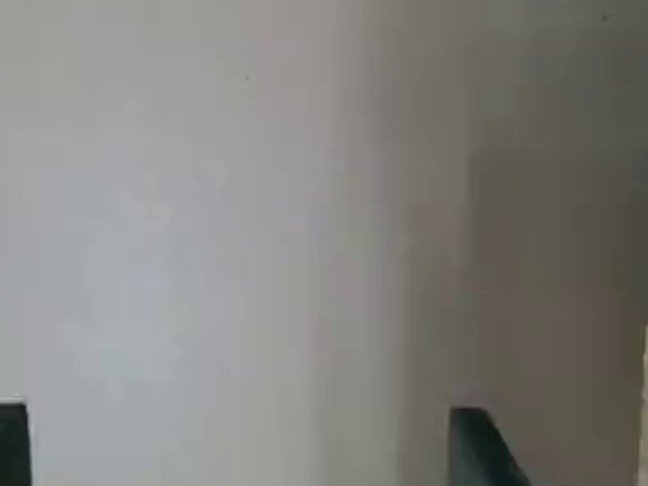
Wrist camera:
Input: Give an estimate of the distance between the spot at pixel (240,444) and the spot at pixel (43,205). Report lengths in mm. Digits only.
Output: 272
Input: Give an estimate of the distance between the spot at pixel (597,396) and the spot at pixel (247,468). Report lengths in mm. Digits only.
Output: 315
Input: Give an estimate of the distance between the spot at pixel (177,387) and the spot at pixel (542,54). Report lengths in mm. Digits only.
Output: 421
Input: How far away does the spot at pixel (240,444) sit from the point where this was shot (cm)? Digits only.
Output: 64.5
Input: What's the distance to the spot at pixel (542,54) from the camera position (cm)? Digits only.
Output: 59.2
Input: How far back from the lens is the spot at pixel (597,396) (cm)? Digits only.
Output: 65.4
